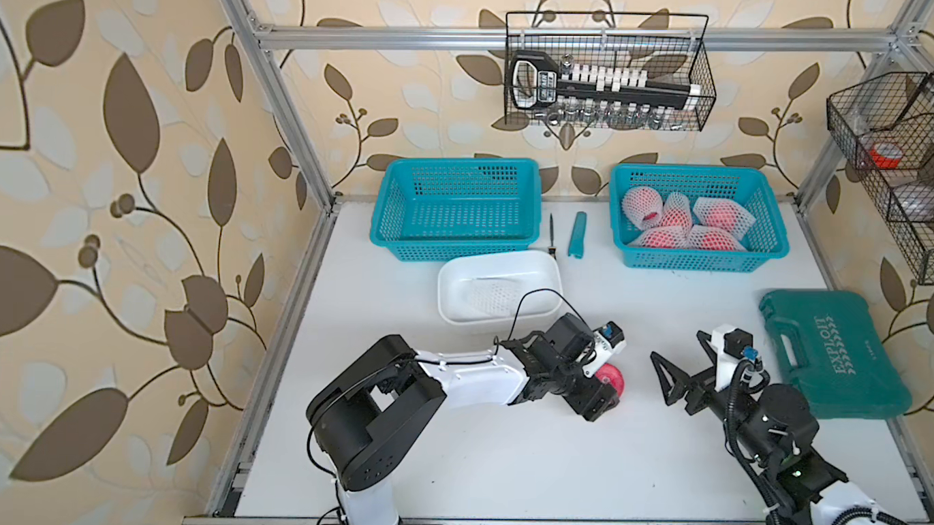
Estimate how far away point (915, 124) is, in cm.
86.6
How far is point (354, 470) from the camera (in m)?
0.463
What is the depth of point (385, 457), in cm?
47.2
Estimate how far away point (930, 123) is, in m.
0.827
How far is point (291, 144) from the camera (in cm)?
112.0
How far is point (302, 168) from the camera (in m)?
1.167
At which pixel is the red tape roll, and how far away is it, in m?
(886, 156), 0.820 m
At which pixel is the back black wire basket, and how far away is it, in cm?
(573, 70), 82.6 cm
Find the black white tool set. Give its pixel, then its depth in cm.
(538, 78), 84.7 cm
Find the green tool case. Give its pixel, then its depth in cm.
(835, 355), 90.4 cm
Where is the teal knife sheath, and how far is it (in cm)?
(577, 239), 115.6 cm
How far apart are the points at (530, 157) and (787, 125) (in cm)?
57.3
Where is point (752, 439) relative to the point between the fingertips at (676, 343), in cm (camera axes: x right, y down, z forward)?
6.7, 10.6, -12.7
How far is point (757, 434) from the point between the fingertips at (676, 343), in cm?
18.9
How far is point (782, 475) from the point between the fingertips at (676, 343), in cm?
23.2
